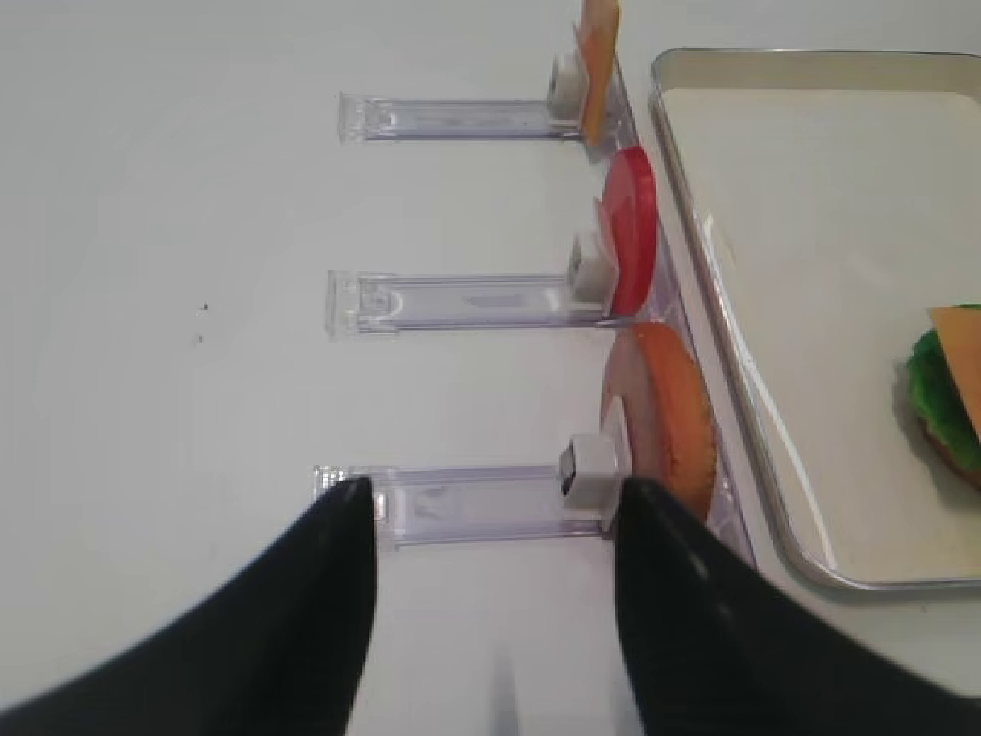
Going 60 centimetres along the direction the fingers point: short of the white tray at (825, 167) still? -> No
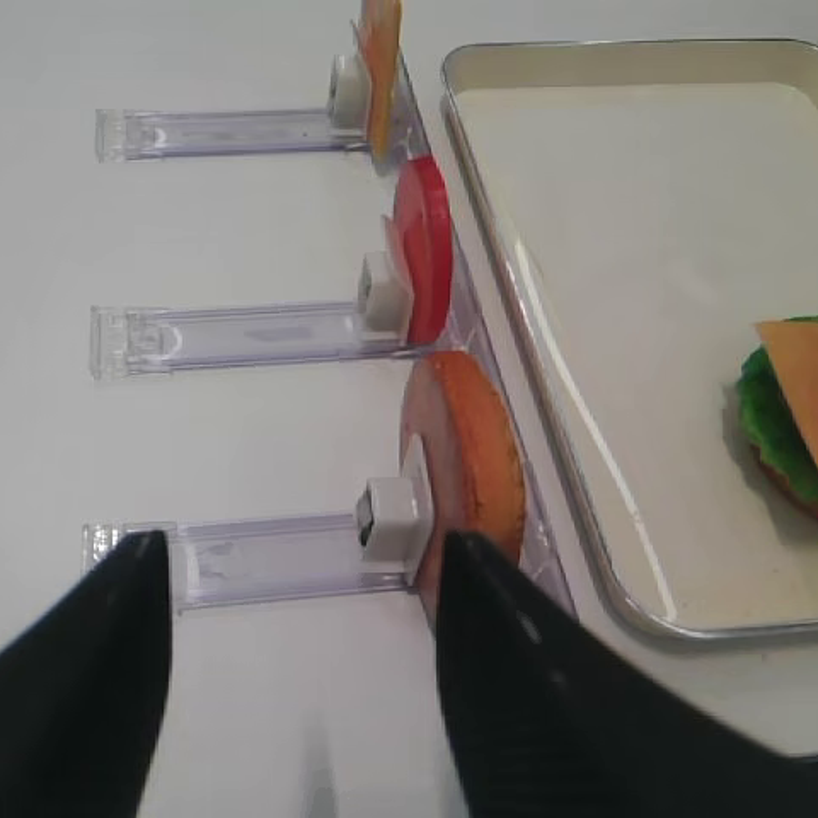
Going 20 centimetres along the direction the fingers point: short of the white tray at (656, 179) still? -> Yes
